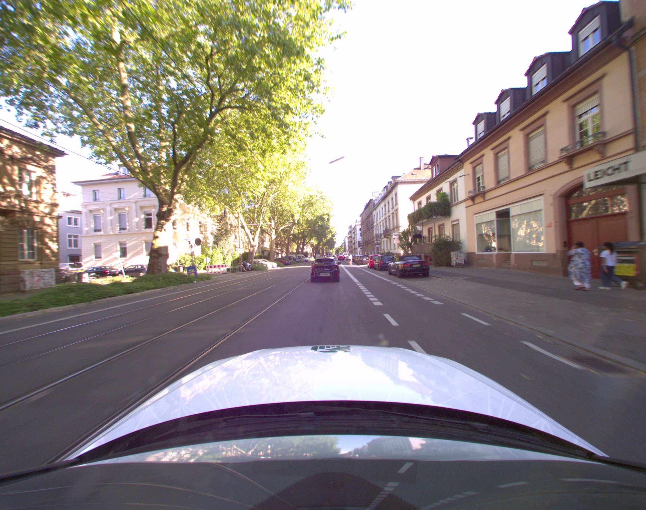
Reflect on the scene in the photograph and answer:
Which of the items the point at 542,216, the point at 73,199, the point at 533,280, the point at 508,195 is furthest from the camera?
the point at 73,199

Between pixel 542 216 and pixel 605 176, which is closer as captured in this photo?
pixel 605 176

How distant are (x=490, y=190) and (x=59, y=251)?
31.8m

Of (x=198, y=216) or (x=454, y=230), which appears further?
(x=198, y=216)

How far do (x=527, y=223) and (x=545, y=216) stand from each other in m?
1.21

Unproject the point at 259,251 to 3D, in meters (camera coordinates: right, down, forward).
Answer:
(-19.88, -0.63, 70.28)

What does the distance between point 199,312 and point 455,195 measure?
68.8 feet

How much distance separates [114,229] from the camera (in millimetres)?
31902

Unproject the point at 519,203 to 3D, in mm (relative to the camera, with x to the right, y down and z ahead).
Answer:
(10512, -2701, 13257)

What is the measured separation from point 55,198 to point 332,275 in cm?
2281

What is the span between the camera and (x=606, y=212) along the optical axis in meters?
11.0

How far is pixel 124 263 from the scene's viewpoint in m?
31.5

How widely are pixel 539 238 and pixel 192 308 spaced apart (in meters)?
15.7

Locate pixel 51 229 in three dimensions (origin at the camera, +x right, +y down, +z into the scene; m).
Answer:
(-21.00, -1.80, 18.39)

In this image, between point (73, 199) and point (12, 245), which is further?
point (73, 199)

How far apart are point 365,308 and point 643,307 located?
6052 mm

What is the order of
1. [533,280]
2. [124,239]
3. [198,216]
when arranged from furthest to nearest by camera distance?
1. [198,216]
2. [124,239]
3. [533,280]

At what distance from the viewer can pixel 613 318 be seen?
4.84 m

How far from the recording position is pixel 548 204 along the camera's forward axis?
451 inches

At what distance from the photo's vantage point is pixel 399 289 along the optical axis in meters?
10.4

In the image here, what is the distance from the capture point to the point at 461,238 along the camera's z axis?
1941 centimetres

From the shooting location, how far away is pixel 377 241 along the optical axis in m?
57.0

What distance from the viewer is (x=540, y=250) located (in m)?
12.0
